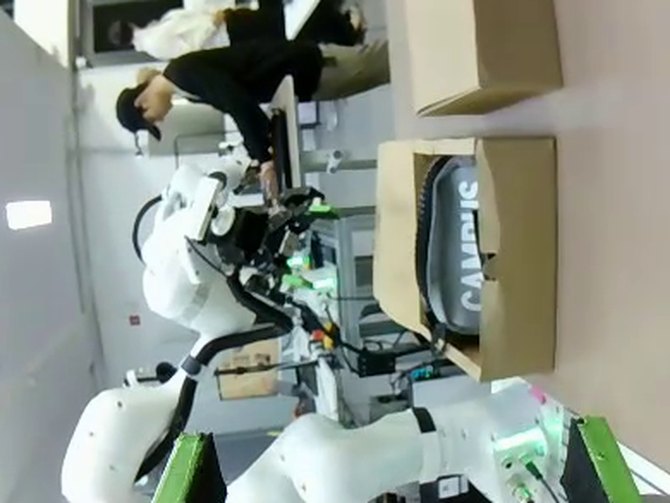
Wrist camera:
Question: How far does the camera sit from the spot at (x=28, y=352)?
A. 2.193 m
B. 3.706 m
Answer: B.

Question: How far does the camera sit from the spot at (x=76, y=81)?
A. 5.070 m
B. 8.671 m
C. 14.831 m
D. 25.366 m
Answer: A.

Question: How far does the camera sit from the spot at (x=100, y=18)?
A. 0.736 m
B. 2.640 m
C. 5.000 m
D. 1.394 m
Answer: C.

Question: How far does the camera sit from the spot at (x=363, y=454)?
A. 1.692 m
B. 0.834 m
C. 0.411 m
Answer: B.

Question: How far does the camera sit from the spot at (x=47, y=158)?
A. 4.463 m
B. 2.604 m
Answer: A.

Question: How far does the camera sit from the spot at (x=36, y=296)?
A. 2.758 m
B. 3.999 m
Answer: B.

